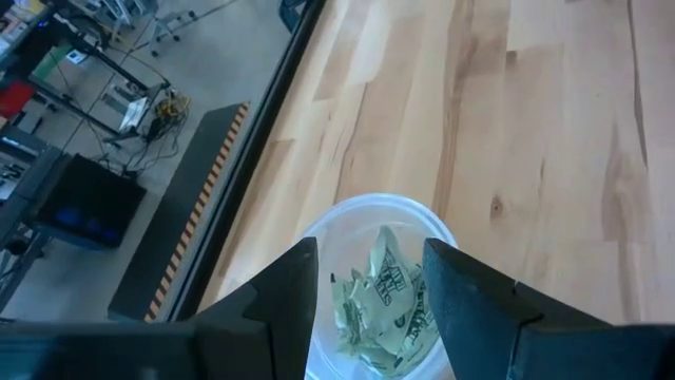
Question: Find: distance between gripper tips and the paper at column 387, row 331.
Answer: Roughly 10.2cm.

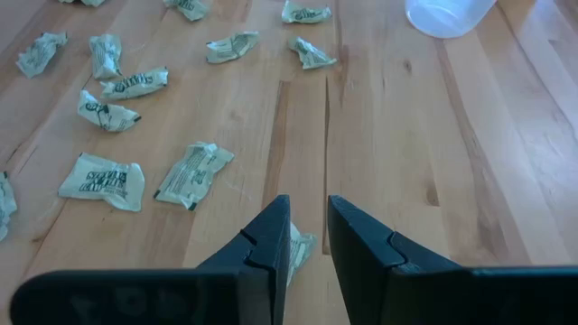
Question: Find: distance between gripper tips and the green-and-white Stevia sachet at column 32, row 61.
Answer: Roughly 29.3cm.

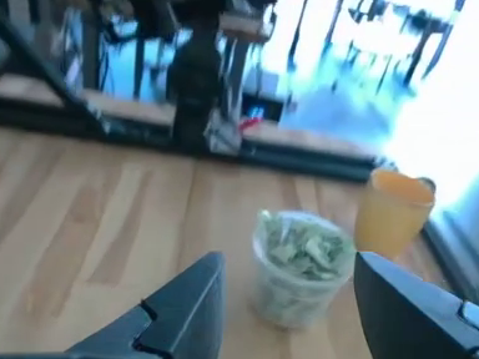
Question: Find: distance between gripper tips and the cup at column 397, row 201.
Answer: Roughly 39.5cm.

